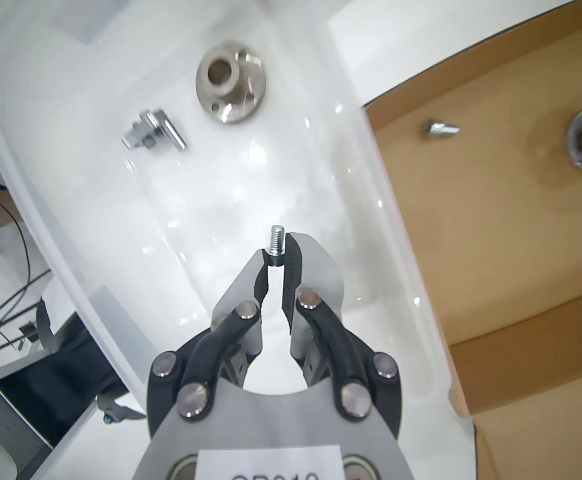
What width must the gripper clear to close on the flange?
5.6cm
Please estimate how far the flange @ (x=232, y=87) lies from the clip @ (x=152, y=133).
8.3cm
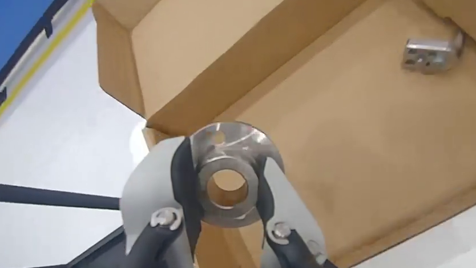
What width must the gripper clear to close on the bracket?
2.9cm
Please estimate how far the bracket @ (x=432, y=52) lies from the box @ (x=353, y=135).
9.3cm
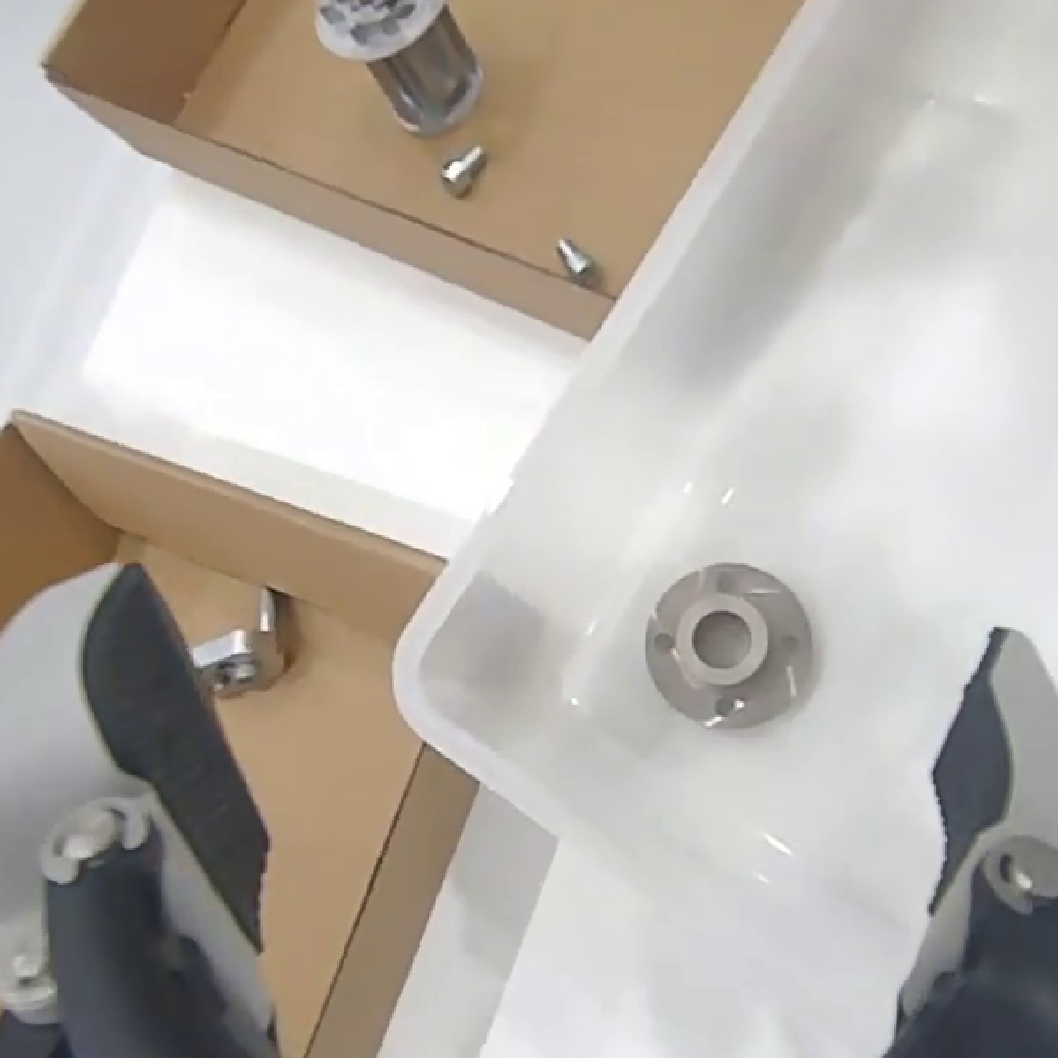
What width must the gripper clear to close on the round metal flange?
5.4cm
Please estimate how far the small bracket @ (x=239, y=657) lies from the round metal flange @ (x=728, y=643).
18.2cm
